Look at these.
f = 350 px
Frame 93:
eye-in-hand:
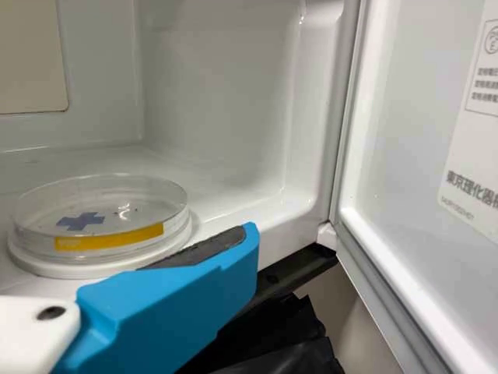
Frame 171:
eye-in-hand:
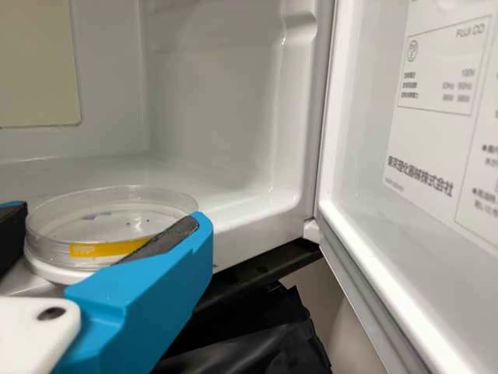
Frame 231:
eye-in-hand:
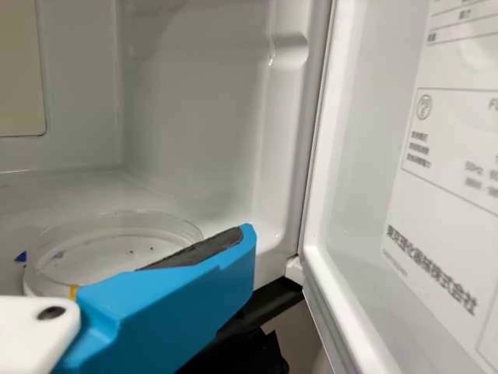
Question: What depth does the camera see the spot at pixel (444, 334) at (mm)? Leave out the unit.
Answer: 99

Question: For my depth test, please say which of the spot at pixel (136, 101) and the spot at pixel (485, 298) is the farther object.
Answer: spot at pixel (136, 101)

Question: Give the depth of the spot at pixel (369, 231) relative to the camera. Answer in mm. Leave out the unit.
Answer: 156

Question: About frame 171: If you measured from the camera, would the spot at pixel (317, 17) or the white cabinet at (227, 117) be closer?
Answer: spot at pixel (317, 17)

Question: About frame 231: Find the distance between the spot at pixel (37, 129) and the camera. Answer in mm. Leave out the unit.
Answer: 346

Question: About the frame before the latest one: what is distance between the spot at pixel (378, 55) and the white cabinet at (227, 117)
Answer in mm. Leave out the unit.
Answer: 172

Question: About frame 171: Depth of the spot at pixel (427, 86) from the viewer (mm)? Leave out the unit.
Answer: 130

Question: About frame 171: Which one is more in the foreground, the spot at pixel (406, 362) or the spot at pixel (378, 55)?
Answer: spot at pixel (406, 362)

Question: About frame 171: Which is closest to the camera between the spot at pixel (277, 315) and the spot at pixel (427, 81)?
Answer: spot at pixel (427, 81)

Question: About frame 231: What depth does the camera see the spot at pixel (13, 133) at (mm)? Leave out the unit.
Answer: 338

